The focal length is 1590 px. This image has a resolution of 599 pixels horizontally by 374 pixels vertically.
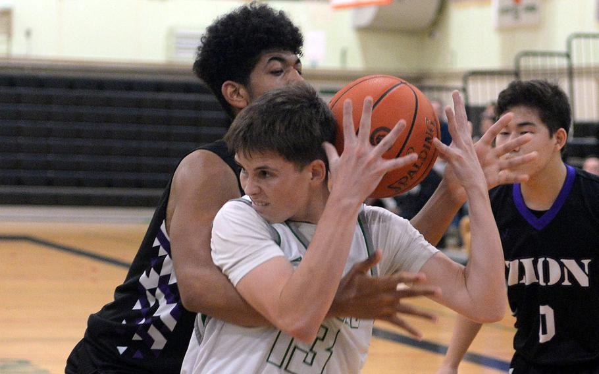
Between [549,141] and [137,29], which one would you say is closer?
[549,141]

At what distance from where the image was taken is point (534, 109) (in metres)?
6.38

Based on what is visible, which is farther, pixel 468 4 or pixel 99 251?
pixel 468 4

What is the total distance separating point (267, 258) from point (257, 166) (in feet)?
0.71

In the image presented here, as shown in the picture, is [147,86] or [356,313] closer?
[356,313]

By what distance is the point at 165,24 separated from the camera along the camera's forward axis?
2956 centimetres

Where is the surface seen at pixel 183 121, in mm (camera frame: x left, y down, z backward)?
(2017, -1137, -27536)

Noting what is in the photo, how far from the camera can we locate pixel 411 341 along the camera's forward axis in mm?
10518

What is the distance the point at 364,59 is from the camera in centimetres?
3120

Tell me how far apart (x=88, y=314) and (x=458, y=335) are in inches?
226

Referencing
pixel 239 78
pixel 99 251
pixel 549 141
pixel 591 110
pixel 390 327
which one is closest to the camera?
pixel 239 78

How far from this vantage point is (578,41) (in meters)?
24.1

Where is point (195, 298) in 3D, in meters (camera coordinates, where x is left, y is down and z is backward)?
(0.24, 0.26, -3.64)

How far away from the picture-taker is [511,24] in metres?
26.4

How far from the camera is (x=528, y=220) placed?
6271mm

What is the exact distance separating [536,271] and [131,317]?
7.12 feet

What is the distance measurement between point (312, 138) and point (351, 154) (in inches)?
11.9

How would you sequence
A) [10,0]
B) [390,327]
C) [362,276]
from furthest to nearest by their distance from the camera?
[10,0] → [390,327] → [362,276]

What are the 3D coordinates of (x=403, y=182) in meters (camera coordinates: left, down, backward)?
(-0.25, -0.01, -3.81)

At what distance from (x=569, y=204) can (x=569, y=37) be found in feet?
59.0

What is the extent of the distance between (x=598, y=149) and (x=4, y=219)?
933cm

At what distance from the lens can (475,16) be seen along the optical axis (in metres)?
28.4

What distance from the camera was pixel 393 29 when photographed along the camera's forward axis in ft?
103
